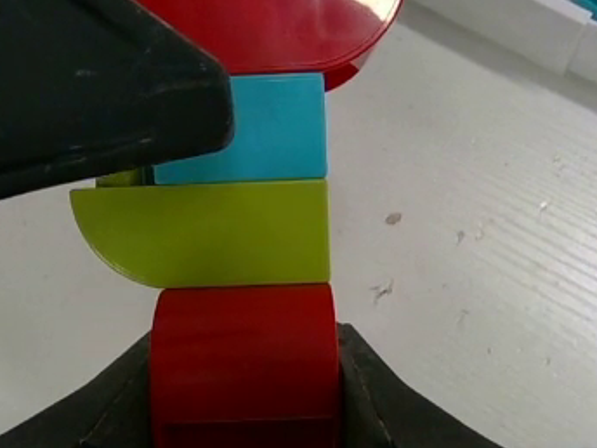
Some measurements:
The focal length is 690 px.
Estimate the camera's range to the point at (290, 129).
Somewhere near 4.8 inches.
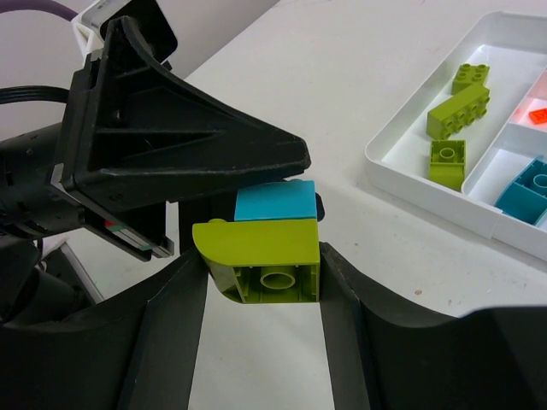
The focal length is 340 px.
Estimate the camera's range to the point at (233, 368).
Somewhere near 11.6 inches.
